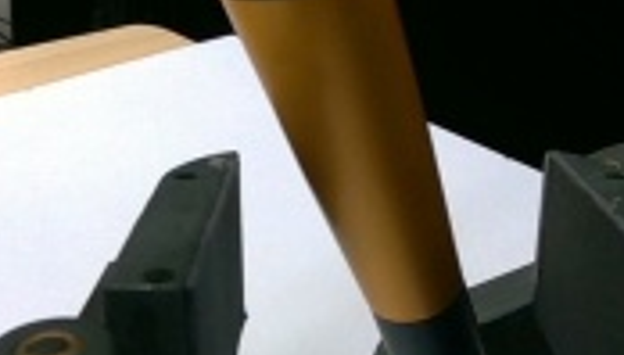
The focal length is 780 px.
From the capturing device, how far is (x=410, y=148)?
0.265 ft

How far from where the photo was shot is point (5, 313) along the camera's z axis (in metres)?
0.32

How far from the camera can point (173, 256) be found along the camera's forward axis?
7.7 cm

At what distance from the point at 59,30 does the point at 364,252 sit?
1533 mm

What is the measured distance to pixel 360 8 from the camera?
69 mm

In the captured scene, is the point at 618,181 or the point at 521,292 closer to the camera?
the point at 618,181

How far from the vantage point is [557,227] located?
3.82 inches

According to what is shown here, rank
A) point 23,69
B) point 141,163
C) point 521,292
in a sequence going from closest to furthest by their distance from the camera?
point 521,292 → point 141,163 → point 23,69

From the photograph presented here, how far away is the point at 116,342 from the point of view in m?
0.07

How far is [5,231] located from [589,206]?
1.072 ft

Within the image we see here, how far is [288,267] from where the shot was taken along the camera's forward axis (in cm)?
38.0

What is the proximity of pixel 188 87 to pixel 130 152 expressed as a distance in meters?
0.10

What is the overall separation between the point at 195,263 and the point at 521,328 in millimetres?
73

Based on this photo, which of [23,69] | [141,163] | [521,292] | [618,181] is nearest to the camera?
[618,181]

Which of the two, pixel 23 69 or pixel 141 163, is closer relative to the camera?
pixel 141 163

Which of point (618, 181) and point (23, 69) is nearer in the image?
point (618, 181)

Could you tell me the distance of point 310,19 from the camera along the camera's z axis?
0.224 ft

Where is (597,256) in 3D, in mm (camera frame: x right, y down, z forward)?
(32, 9, 86)

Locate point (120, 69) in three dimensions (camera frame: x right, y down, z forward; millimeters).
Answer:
(-133, -75, 543)

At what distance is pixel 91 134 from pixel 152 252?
0.40 meters

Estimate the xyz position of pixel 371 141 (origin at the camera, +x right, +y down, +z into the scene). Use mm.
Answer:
(6, -4, 77)

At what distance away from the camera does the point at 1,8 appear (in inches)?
72.55
